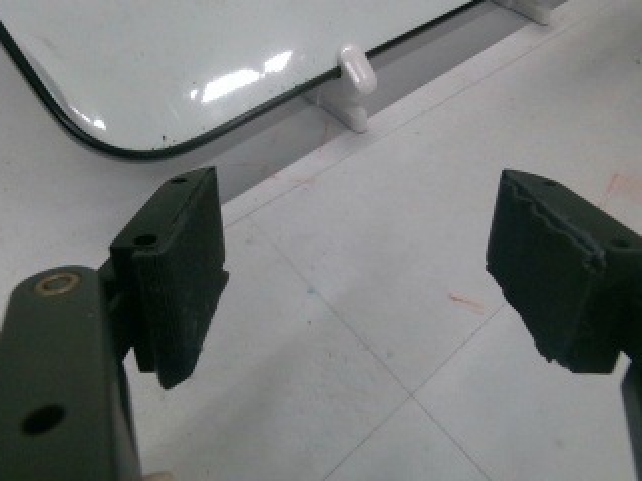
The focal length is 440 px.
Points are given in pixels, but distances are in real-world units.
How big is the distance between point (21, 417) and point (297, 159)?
0.526 feet

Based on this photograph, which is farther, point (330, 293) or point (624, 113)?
point (624, 113)

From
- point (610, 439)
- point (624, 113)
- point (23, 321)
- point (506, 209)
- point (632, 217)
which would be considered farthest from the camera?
point (624, 113)

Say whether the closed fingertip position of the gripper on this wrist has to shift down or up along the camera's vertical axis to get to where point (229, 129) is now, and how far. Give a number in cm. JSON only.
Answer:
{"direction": "up", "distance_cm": 3.8}

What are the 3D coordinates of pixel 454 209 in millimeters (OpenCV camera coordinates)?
(58, -13, 187)

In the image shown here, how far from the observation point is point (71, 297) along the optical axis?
0.237 ft

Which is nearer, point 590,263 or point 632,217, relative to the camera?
point 590,263

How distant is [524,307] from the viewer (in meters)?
0.09

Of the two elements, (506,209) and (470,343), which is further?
(470,343)

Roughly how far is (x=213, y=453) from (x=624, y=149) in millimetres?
234

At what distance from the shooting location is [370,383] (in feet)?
0.47

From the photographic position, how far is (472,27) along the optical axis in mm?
273

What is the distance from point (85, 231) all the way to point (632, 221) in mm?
232

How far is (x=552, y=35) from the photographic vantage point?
274 millimetres

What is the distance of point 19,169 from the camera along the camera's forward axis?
187 millimetres

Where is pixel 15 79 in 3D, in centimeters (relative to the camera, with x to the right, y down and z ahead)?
(-15.3, -8.1, 22.0)

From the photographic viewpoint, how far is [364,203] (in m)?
0.19

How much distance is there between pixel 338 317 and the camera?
6.11 inches

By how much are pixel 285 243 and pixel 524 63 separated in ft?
0.62

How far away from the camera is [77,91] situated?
0.14 m

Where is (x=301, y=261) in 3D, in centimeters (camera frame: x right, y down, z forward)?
(-0.7, 0.8, 16.8)

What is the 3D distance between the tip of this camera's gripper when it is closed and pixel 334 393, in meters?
0.06

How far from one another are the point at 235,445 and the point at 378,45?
17.4cm

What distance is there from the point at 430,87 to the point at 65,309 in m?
0.21

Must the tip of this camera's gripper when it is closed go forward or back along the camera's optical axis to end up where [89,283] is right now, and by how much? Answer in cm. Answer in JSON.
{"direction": "back", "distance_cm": 3.2}

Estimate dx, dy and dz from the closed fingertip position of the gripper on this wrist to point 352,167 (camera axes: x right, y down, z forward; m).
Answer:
(0.007, -0.029, 0.090)

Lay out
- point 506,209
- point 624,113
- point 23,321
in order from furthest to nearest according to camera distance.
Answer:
point 624,113, point 506,209, point 23,321
